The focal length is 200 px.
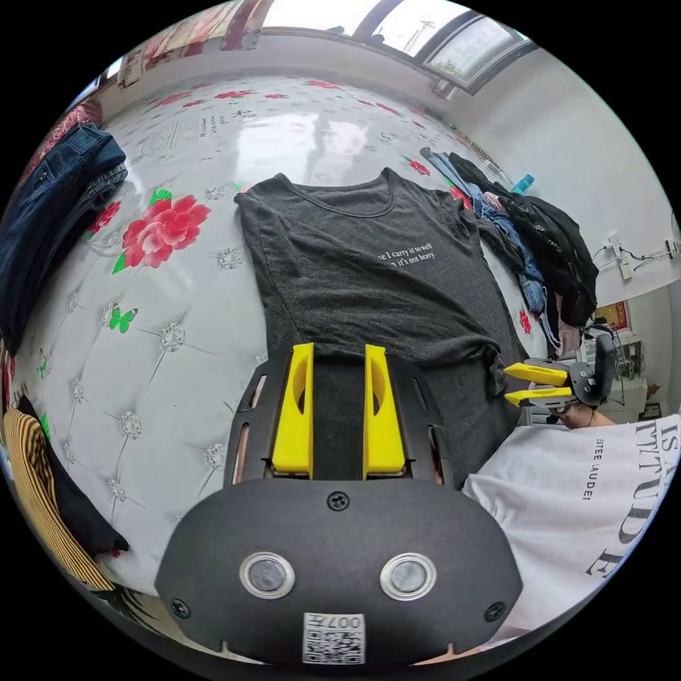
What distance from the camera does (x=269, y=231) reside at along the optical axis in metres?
0.207

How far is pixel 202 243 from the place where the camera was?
0.200m

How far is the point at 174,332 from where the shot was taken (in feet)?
0.573

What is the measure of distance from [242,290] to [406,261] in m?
0.240

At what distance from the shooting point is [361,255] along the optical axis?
0.838 feet

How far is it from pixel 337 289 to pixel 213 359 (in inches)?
6.41

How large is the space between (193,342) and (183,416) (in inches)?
3.16

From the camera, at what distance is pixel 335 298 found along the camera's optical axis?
23.2 cm

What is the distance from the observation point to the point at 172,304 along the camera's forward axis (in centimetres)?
17.8

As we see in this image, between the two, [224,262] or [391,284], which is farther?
[391,284]

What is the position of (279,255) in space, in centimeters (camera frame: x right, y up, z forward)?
(-7.1, 10.4, 21.0)

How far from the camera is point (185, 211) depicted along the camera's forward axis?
7.70 inches

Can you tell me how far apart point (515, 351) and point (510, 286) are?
20.2cm

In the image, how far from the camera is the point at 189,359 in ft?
0.579

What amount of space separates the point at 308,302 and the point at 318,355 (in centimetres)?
6.0

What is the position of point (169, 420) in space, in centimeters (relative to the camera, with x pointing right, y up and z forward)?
(-18.4, -8.0, 15.7)

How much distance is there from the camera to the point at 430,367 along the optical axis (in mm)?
263

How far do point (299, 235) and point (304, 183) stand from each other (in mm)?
131

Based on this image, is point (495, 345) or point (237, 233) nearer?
point (237, 233)

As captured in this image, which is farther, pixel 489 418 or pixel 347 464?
pixel 489 418

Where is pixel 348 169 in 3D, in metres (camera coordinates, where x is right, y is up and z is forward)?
(0.013, 0.352, 0.306)
